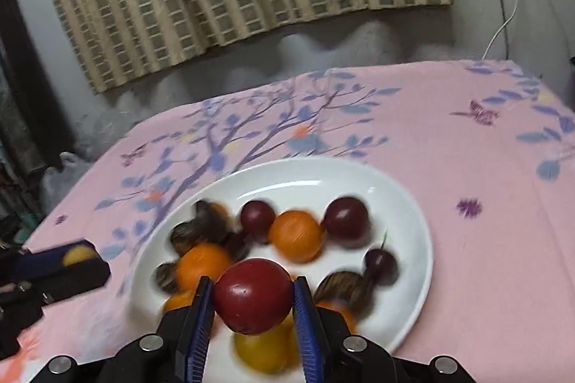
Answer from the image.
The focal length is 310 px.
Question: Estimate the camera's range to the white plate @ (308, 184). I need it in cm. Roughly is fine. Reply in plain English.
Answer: The camera is separated from the white plate @ (308, 184) by 32 centimeters.

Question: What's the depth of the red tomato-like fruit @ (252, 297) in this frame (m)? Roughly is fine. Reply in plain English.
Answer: The red tomato-like fruit @ (252, 297) has a depth from the camera of 0.11 meters.

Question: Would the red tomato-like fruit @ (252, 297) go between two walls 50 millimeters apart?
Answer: yes

